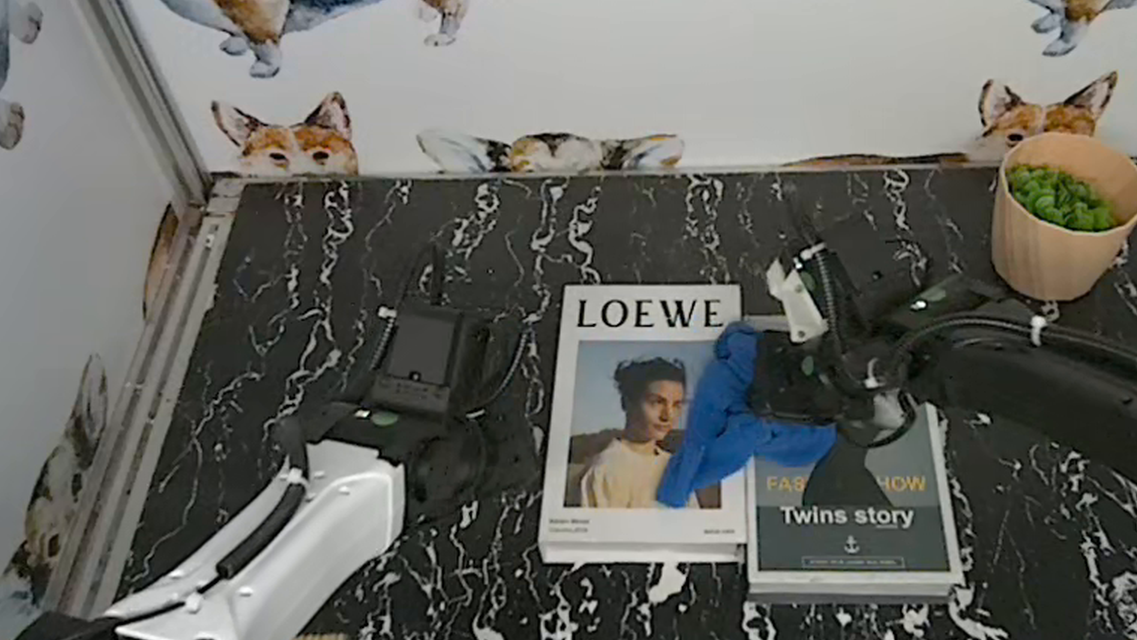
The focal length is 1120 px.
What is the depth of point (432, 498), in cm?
65.6
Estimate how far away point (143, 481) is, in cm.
101.8
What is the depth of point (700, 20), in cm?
113.2
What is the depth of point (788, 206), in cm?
122.4
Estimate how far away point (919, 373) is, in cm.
70.6
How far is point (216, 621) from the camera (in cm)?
48.0
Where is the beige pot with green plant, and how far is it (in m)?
(1067, 207), 1.053 m
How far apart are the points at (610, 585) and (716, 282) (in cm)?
34.3
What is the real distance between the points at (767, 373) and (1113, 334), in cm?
43.9
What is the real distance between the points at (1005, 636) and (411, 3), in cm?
80.0
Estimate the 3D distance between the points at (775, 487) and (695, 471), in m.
0.076
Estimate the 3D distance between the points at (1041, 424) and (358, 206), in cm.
82.5
